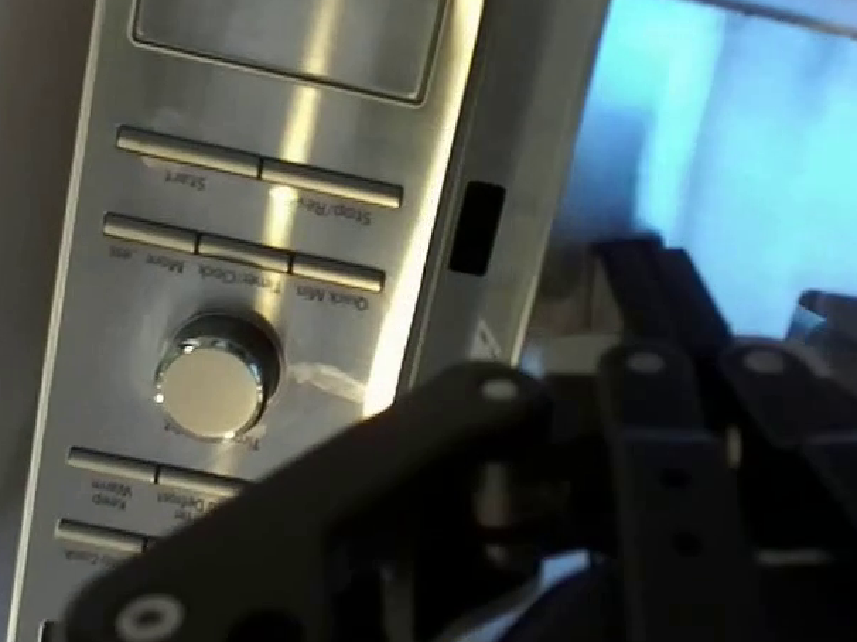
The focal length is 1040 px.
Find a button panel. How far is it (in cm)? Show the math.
Location: (286, 10)
Edges: (60, 263), (414, 318)
Apparent size = sqrt((414 - 60)^2 + (318 - 263)^2) = 358 px
True size: about 8.3 cm
Depth = focal length * true size / apparent size = 1040 * 8.3 / 358 = 24.1 cm
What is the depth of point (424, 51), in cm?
23.2
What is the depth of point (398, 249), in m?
0.243
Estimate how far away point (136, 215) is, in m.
0.239
